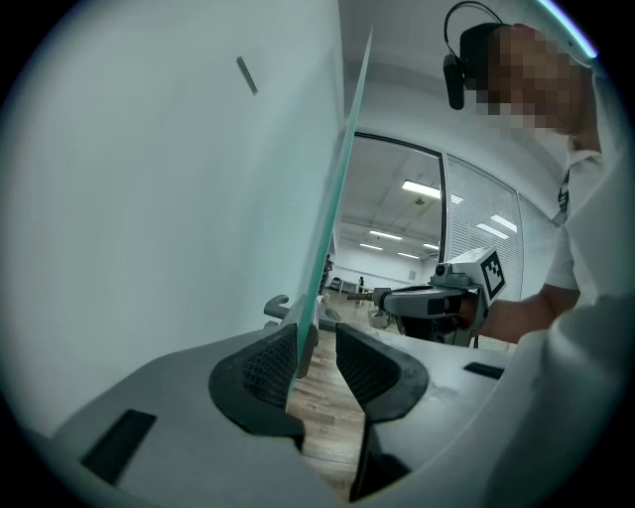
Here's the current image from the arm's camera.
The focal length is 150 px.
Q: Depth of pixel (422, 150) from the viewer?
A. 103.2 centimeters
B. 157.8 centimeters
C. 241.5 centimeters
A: A
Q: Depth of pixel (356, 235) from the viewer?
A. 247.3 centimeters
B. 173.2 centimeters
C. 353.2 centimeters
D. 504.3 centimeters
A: D
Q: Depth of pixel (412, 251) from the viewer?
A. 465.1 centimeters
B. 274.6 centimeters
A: A
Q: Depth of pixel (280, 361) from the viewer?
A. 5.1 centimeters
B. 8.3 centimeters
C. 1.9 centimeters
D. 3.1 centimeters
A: B
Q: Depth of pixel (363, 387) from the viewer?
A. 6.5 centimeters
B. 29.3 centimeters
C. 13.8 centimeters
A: A
